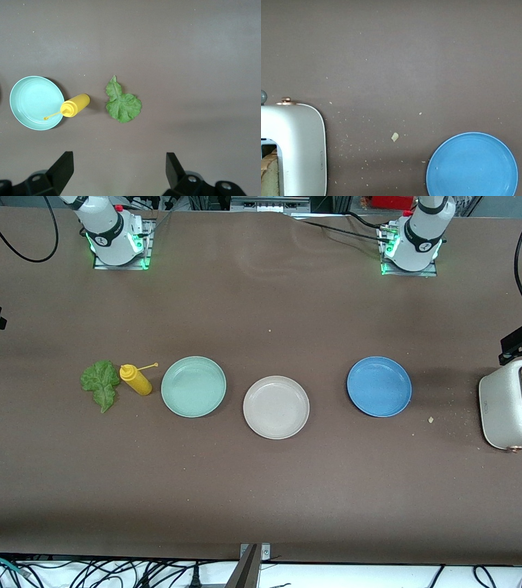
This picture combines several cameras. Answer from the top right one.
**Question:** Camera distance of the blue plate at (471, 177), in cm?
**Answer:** Around 56.2 centimetres.

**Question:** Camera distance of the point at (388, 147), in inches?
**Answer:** Around 22.8 inches.

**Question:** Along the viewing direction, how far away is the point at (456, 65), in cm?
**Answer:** Around 57.6 centimetres.

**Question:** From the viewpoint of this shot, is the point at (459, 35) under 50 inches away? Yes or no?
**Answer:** Yes.

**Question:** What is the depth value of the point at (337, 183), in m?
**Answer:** Around 0.582 metres.

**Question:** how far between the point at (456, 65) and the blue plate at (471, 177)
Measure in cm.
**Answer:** Around 24.7 centimetres.

